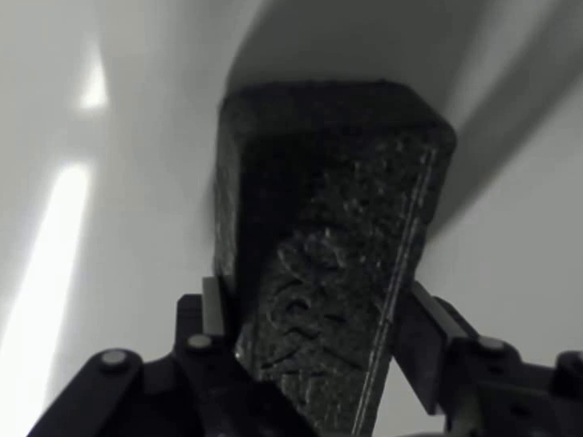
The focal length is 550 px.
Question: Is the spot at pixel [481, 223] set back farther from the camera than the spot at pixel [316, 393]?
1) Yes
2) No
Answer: 1

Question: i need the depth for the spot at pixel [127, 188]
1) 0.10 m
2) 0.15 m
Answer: 2

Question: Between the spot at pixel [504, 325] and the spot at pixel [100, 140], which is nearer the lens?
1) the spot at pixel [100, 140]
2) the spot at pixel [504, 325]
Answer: 1

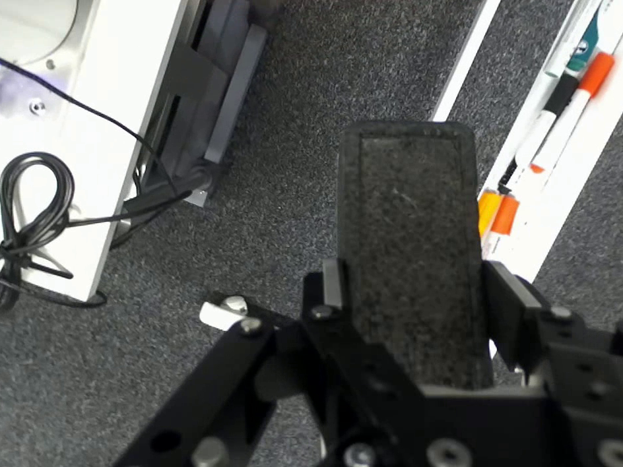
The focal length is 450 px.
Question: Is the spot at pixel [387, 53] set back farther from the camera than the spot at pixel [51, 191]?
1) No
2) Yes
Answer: 2

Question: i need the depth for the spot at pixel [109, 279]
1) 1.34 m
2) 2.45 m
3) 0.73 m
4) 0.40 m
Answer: 1

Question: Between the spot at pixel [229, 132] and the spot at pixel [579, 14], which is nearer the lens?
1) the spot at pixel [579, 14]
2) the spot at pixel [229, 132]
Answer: 1

